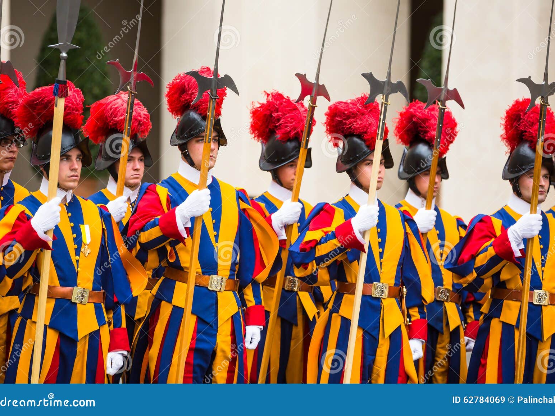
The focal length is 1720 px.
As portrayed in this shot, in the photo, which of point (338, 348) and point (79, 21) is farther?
point (79, 21)

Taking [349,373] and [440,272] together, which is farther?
[440,272]

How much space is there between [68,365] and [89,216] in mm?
901

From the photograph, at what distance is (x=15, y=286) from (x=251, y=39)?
977cm

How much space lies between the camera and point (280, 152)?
1321 centimetres

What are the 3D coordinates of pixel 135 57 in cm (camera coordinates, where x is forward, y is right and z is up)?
(1145, -94, 100)

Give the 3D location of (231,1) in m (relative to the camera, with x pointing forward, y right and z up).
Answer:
(19.24, -0.51, 2.31)

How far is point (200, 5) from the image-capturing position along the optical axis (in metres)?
20.2

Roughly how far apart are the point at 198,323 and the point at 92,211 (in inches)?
35.7

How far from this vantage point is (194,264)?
9899 mm

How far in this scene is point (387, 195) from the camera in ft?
67.8

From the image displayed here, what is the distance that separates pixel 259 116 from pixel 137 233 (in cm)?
342

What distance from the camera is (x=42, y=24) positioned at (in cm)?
2135

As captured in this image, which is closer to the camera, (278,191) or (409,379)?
(409,379)

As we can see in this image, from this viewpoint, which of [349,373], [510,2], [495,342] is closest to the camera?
[349,373]

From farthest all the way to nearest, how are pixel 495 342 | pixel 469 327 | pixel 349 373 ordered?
pixel 469 327
pixel 495 342
pixel 349 373

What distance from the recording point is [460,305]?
1479 centimetres

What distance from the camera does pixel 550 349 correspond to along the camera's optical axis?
11.9 metres

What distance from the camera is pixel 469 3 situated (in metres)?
19.1

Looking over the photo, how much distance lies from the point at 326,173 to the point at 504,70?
7.66 feet

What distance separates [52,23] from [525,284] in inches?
440

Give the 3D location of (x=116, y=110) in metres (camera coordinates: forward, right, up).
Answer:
(12.31, -1.15, 0.69)

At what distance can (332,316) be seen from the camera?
1104 centimetres
